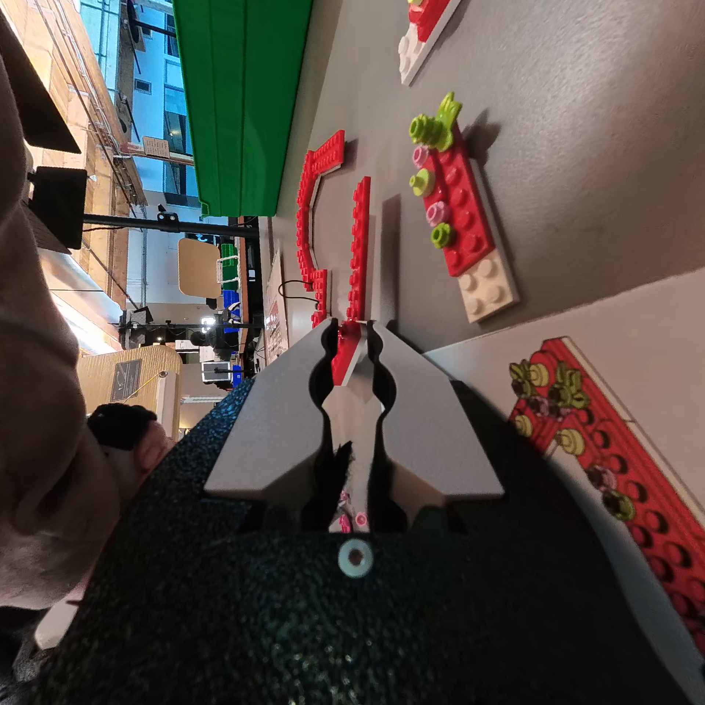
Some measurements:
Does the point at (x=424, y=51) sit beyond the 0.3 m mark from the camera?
no
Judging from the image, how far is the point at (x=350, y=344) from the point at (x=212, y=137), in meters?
0.32
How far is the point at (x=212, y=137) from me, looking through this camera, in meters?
0.32
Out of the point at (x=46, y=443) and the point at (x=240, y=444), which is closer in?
point at (x=240, y=444)
